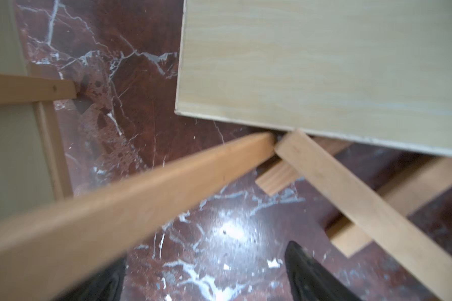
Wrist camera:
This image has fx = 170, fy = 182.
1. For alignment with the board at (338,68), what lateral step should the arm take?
Right: 3.4 in
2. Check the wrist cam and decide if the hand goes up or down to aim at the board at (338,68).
Up
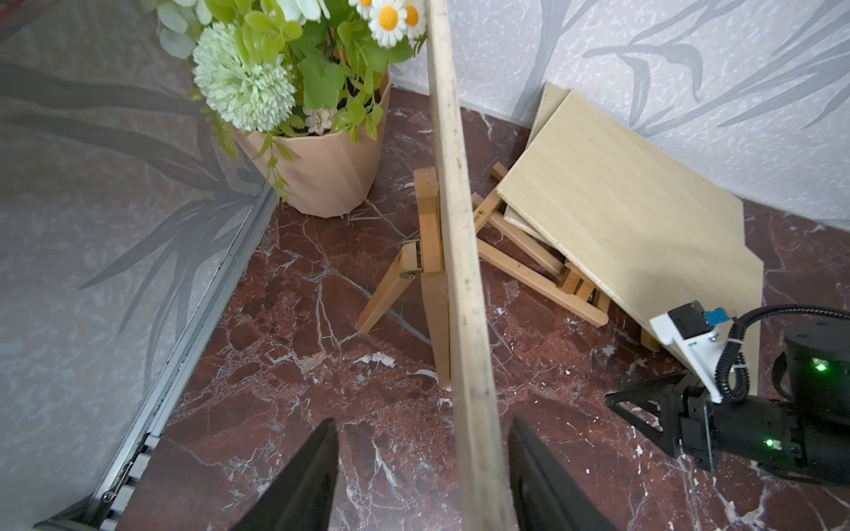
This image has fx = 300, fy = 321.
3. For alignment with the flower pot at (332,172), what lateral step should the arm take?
Left: 4.1 in
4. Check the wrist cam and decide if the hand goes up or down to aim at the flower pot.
Up
